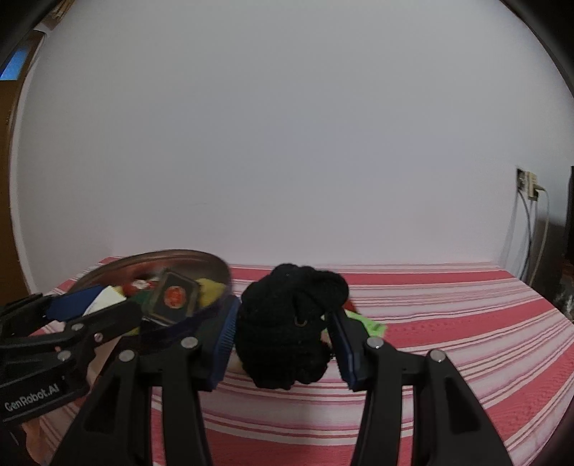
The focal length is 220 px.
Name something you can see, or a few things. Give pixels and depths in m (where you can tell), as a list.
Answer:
- dark flat box (174, 297)
- striped tablecloth (449, 341): 0.176 m
- wall socket (527, 184)

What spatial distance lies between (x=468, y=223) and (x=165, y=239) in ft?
2.397

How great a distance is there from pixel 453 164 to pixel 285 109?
1.245 feet

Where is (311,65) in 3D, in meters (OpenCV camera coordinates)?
(0.052, -0.316, 0.288)

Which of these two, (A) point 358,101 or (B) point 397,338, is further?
(A) point 358,101

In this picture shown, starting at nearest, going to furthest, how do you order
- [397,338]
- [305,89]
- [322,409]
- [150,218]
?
[322,409]
[397,338]
[305,89]
[150,218]

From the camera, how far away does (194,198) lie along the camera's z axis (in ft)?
1.328

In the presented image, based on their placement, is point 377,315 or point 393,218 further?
point 393,218

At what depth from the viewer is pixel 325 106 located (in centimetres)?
32.4

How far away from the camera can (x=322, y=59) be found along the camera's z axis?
28.0 cm

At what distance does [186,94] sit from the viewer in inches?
12.68

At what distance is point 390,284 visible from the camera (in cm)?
32.2

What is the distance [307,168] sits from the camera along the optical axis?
374mm

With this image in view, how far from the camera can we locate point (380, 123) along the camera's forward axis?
0.331m

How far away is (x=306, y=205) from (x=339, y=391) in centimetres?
32.0

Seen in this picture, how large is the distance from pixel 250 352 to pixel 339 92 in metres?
0.403

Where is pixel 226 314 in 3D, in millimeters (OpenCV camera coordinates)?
(-24, 30, 90)

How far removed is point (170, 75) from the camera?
1.001 ft
